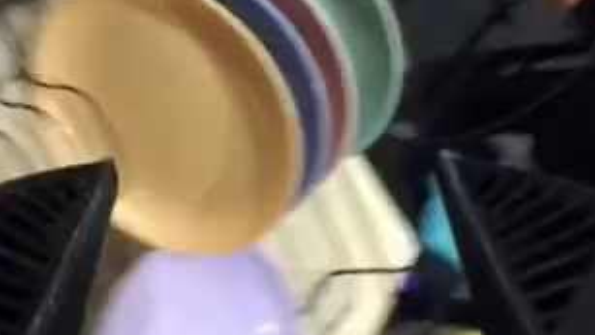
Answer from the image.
I'd like the distance from the camera to the point at <235, 146>. (in millimeters) Roughly is fine. Just the number.
Answer:
287
Which object, the point at <429, 206> or the point at <526, 53>, has more distance to the camera?
Answer:
point at <526, 53>
How far is the point at <95, 107> from where the picture was taken (millimeters)? Roughly is fine. Just the number.
Answer:
304
What distance is the point at <344, 30> from the camera at (millimeters)? Roughly is fine. Just the number.
Answer:
456
What distance is there between the point at <413, 138> and the point at <429, 206> (millimeters)? Roughly is fine. Just the number.
Answer:
341
How far is the point at <367, 2> from where the picture was taken (millimeters)? Roughly is fine. Just the number.
Answer:
435
i need the depth for the point at <413, 138>
(in millimeters) Roughly is fine. Just the number.
Answer:
2560
